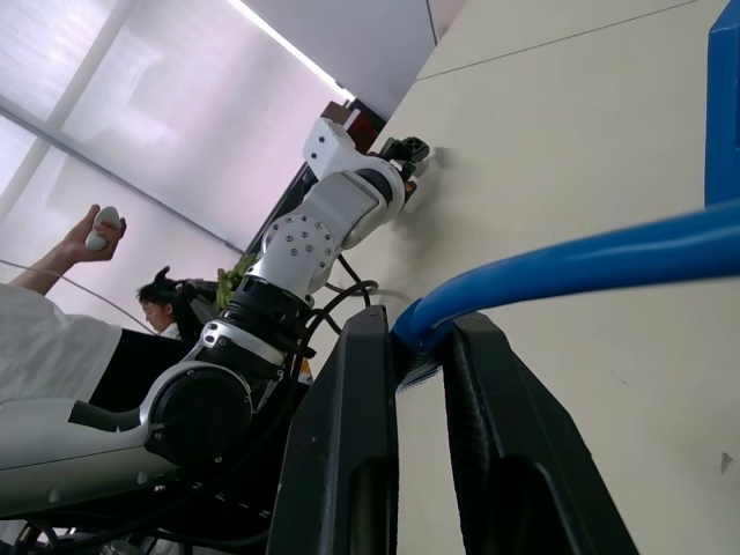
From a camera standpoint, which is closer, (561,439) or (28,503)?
(561,439)

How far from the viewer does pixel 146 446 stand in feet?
0.93

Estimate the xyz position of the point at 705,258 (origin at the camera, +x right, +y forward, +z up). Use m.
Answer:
(0.033, 0.044, 0.002)

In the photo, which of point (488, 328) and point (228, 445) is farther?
point (228, 445)

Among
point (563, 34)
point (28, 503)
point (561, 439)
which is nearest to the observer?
point (561, 439)

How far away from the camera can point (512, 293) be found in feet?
0.20

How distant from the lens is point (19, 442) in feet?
0.88

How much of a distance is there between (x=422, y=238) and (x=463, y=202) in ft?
0.17

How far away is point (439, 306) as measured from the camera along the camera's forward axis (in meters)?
0.07

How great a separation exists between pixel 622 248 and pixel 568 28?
0.44 meters

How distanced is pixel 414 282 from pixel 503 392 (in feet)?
1.11

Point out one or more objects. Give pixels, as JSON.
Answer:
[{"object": "person", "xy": [46, 337]}]

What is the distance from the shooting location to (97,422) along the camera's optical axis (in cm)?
29.1

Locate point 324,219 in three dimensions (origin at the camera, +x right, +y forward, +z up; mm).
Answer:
(-32, 365, 46)

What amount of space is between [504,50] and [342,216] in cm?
28.6

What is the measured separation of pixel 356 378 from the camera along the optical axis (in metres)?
0.07

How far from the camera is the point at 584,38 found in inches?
14.80

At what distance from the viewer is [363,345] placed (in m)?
0.07
